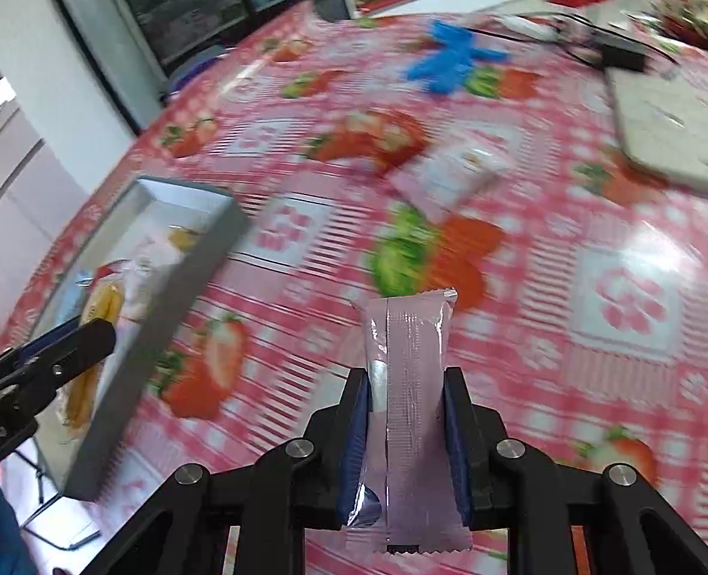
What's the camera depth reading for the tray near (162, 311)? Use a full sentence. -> Along the camera's viewing axis, the tray near (162, 311) is 24.4cm out.
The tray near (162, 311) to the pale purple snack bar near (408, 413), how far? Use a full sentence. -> The tray near (162, 311) and the pale purple snack bar near (408, 413) are 21.1cm apart.
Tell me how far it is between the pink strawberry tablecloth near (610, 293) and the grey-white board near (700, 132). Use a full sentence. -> Going straight from the pink strawberry tablecloth near (610, 293) to the grey-white board near (700, 132) covers 21.9cm.
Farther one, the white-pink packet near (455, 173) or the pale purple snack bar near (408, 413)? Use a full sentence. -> Of the white-pink packet near (455, 173) and the pale purple snack bar near (408, 413), the more remote from the camera is the white-pink packet.
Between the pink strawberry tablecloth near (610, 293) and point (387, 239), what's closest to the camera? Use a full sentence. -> Between the pink strawberry tablecloth near (610, 293) and point (387, 239), the one that comes first in depth is the pink strawberry tablecloth near (610, 293).
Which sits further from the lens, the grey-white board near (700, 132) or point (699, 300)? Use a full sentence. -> Of point (699, 300) and the grey-white board near (700, 132), the one farther from the camera is the grey-white board near (700, 132).
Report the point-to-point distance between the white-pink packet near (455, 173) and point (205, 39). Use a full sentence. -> The distance of the white-pink packet near (455, 173) from point (205, 39) is about 154.9cm.
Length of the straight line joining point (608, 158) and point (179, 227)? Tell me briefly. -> The estimated distance from point (179, 227) to point (608, 158) is 37.5cm.
